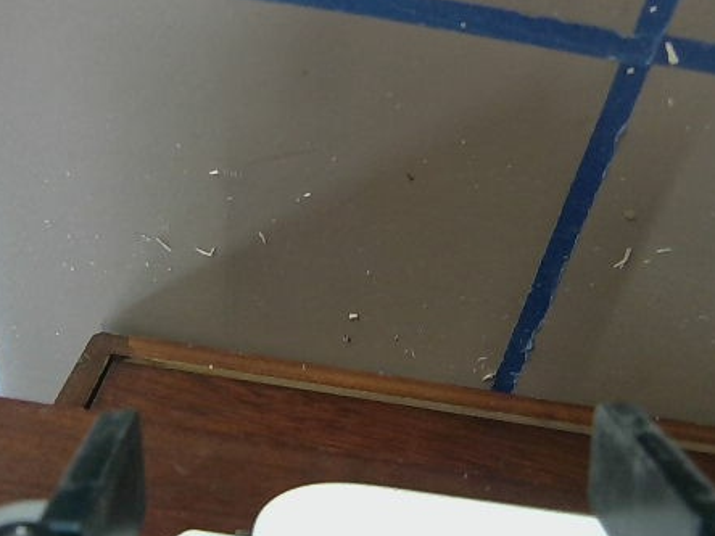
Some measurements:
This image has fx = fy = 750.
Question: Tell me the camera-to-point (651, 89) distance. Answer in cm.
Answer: 25 cm.

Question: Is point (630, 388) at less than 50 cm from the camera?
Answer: Yes.

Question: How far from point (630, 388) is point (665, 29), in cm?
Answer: 16 cm.

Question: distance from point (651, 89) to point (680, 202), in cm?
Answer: 5 cm.

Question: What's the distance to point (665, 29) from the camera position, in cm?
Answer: 24 cm.

